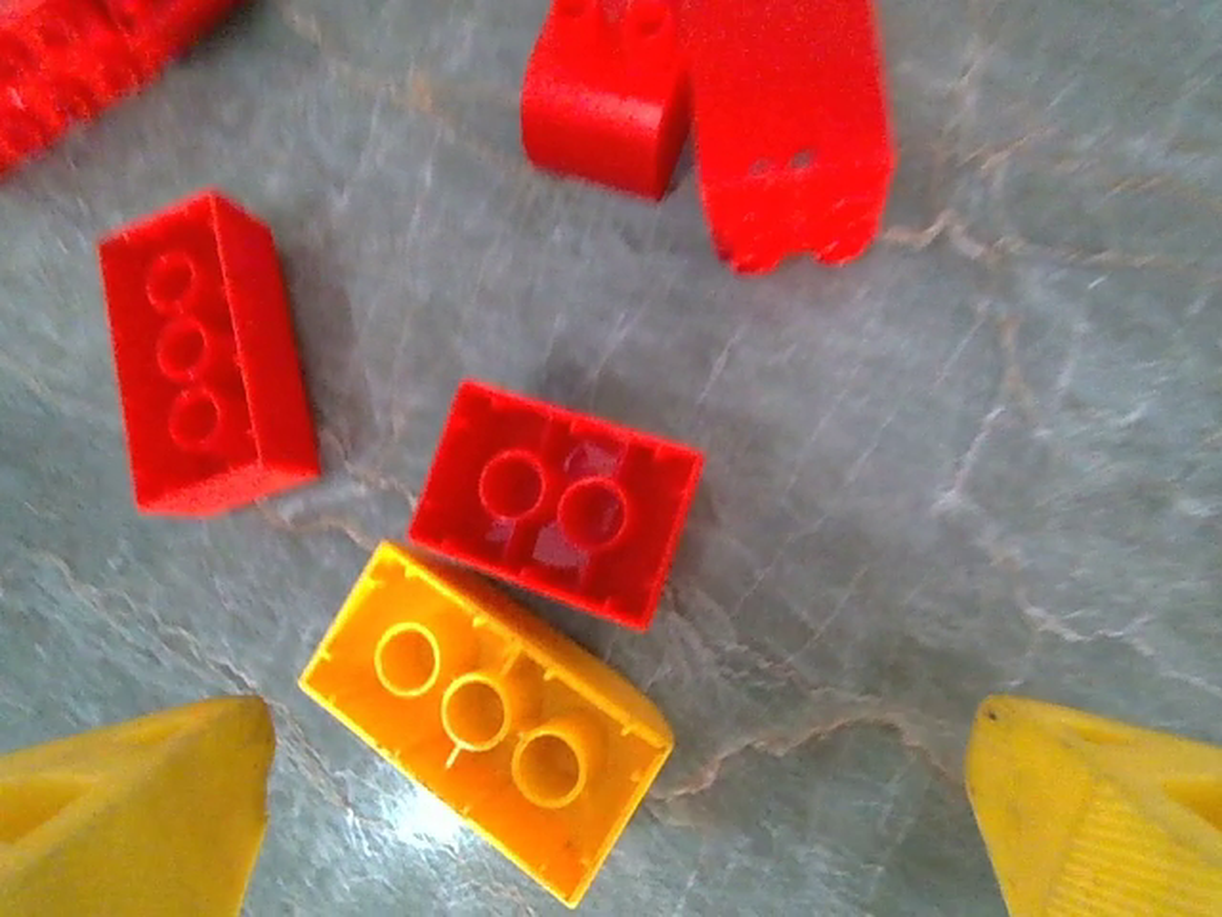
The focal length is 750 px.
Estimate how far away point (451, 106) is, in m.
0.176
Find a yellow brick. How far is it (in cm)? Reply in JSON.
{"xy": [487, 746], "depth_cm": 12.9}
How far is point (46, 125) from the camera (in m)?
0.196
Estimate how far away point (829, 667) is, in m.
0.139
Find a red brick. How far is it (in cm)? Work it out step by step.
Location: (558, 501)
Edges: (526, 587), (584, 415)
Size in pixels = √((584 − 526)² + (587 − 415)²) = 182 px
Real size ≈ 3.2 cm
Depth = focal length × real size / size in pixels = 750 × 3.2 / 182 = 13.2 cm
